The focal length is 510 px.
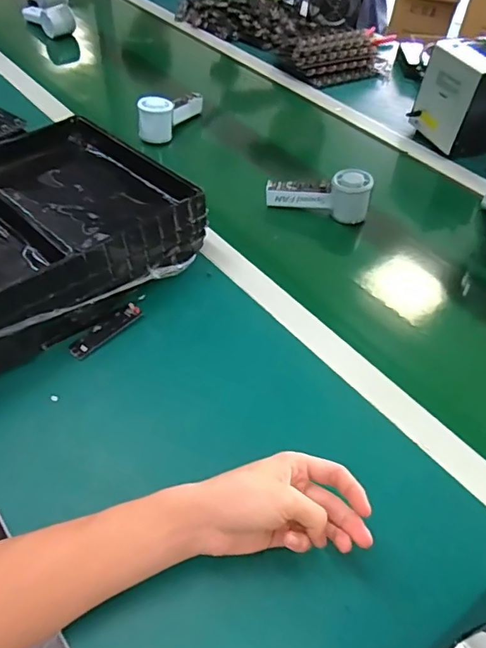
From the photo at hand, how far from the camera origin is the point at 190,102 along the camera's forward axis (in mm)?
896

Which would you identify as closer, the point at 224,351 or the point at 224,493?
the point at 224,493

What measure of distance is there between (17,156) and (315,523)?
0.62m

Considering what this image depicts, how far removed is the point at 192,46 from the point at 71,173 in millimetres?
1583

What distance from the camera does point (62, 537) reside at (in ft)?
1.23

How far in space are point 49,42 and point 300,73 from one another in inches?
22.95

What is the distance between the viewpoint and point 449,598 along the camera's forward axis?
399mm

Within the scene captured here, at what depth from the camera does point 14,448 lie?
49.3 centimetres

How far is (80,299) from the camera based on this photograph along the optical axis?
55.2 centimetres

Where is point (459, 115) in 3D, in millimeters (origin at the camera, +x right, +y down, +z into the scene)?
(351, -338, 821)

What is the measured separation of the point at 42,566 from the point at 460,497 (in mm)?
359

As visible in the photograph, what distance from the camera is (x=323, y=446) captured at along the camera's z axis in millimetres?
517

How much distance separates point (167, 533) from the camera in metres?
0.38

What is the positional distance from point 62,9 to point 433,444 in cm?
116.1

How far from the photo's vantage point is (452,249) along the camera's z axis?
1.02 m

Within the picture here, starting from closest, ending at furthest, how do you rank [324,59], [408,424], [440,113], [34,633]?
[34,633] < [408,424] < [440,113] < [324,59]

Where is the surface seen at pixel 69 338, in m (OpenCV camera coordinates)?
(-0.196, 0.016, 0.570)

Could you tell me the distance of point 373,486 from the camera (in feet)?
1.58

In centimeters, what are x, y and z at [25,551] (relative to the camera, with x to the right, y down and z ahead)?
(-15.8, 16.5, 36.7)

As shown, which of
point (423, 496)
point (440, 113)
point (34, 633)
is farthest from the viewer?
point (440, 113)

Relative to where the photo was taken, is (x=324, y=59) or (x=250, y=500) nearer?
(x=250, y=500)

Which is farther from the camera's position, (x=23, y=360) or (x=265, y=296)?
(x=265, y=296)

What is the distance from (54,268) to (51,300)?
0.114 feet
